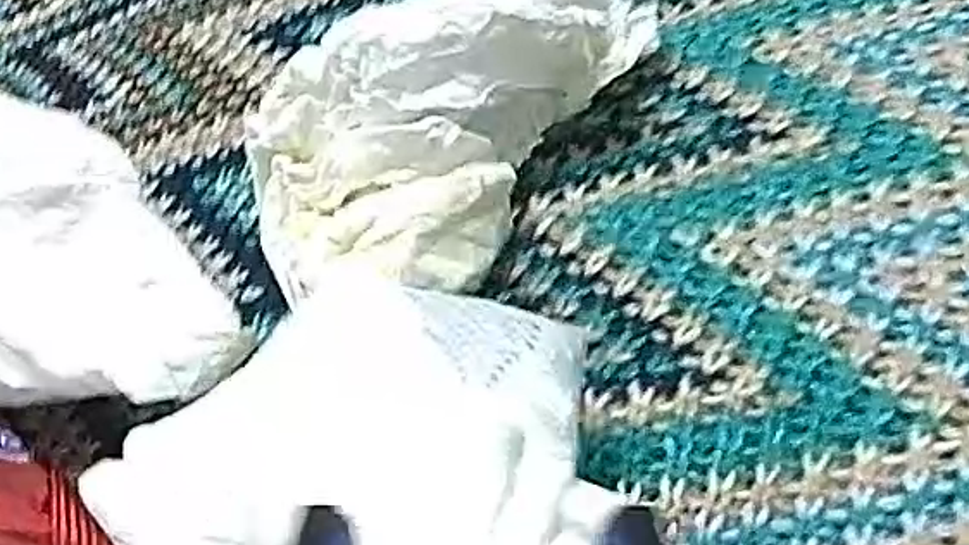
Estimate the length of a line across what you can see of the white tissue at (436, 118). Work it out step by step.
Real size ≈ 3.7 cm
Endpoints: (325, 36), (515, 177)
Size in pixels = sqrt((515 - 325)^2 + (177 - 36)^2) = 237 px
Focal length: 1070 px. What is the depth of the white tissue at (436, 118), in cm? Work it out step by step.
Depth = focal length * real size / size in pixels = 1070 * 3.7 / 237 = 16.7 cm
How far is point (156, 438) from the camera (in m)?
0.14
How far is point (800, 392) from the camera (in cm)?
13.0
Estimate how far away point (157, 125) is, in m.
0.22
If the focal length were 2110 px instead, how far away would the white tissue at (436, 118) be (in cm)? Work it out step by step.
Depth = focal length * real size / size in pixels = 2110 * 3.7 / 237 = 32.9 cm
